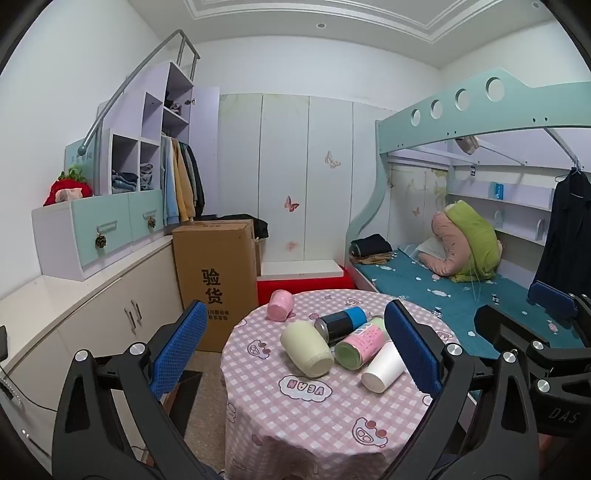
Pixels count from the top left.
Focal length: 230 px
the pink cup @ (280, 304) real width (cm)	6.8
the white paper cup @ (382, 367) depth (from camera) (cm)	31.8
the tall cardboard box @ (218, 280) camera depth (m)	1.184
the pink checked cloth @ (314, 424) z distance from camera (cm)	25.9
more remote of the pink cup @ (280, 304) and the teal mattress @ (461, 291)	teal mattress
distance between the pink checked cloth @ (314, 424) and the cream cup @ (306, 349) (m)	0.139
